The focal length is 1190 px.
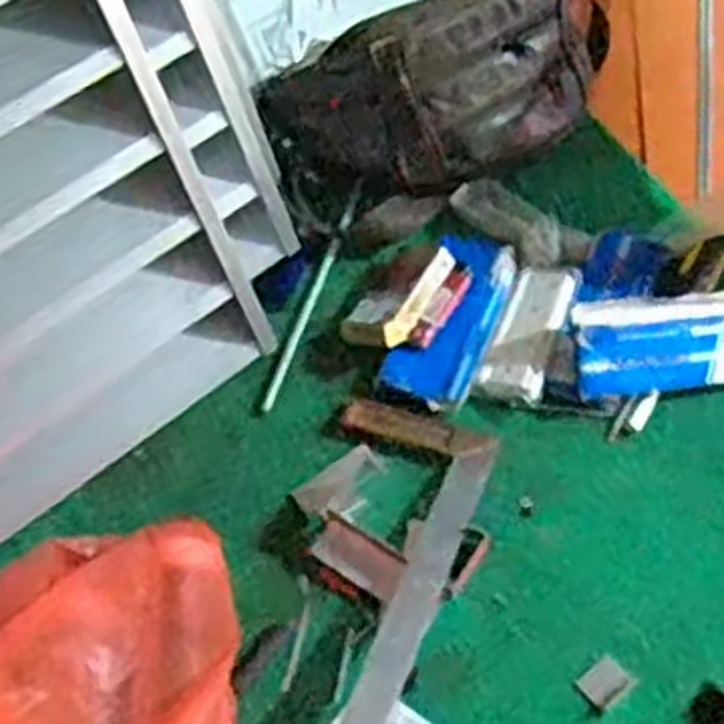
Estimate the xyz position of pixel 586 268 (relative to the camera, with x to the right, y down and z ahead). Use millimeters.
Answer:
(172, -72, 903)

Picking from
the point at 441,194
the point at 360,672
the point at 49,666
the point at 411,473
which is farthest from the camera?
the point at 441,194

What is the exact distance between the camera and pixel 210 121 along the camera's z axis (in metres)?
0.821

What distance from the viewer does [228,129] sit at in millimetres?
838

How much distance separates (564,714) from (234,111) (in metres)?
0.454

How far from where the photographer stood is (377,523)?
80.4 cm

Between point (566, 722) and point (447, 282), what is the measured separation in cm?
32.5

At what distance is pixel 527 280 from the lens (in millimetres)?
892

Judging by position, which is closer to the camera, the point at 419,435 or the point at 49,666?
the point at 49,666

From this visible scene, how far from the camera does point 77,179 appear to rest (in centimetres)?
75.9

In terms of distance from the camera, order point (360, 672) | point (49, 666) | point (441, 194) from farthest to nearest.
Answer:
point (441, 194), point (360, 672), point (49, 666)

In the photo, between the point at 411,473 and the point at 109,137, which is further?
the point at 411,473

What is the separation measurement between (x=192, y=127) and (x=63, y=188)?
105 millimetres

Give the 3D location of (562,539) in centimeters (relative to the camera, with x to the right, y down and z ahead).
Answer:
(13.7, 12.1, 80.6)

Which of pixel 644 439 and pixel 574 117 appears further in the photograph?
pixel 574 117

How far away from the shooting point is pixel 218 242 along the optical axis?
0.812 m

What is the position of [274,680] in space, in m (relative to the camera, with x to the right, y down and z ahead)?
(-0.056, 0.206, 0.782)

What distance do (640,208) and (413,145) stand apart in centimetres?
19.7

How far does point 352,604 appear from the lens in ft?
2.604

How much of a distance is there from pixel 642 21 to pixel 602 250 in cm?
45.4

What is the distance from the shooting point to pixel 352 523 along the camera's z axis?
2.615ft

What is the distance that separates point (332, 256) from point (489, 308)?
0.141m

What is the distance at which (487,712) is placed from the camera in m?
0.748
